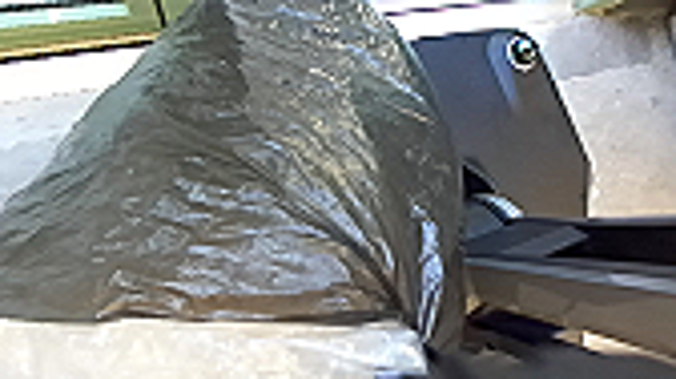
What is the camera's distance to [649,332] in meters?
0.169

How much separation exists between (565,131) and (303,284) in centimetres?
60.2

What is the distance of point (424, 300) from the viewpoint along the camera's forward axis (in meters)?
0.124

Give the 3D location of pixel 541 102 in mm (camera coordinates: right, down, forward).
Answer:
(312, -133, 559)

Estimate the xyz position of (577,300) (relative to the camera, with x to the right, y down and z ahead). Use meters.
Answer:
(0.129, 0.060, 0.196)

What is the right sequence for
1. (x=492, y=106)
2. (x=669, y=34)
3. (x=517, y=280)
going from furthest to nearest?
(x=669, y=34) > (x=492, y=106) > (x=517, y=280)

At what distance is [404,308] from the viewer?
11.8 centimetres

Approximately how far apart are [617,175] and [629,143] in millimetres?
106

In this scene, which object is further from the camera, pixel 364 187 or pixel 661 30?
pixel 661 30

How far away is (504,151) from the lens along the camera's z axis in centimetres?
53.0

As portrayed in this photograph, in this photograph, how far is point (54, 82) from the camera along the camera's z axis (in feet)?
2.204

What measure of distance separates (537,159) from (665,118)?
859 mm

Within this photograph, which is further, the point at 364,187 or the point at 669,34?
the point at 669,34

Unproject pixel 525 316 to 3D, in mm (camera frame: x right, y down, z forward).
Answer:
(124, 84, 241)

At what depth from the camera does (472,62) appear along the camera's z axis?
0.544 meters

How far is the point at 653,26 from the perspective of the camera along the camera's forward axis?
107.3cm

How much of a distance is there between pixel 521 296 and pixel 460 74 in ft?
1.307

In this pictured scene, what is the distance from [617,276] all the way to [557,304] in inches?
1.46

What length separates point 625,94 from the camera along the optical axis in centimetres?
105.3

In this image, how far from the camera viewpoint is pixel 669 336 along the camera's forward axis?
0.156 metres

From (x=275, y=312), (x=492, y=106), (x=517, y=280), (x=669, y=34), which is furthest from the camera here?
(x=669, y=34)

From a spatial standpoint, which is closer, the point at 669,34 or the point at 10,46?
the point at 10,46

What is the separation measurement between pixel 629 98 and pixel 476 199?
100.4cm
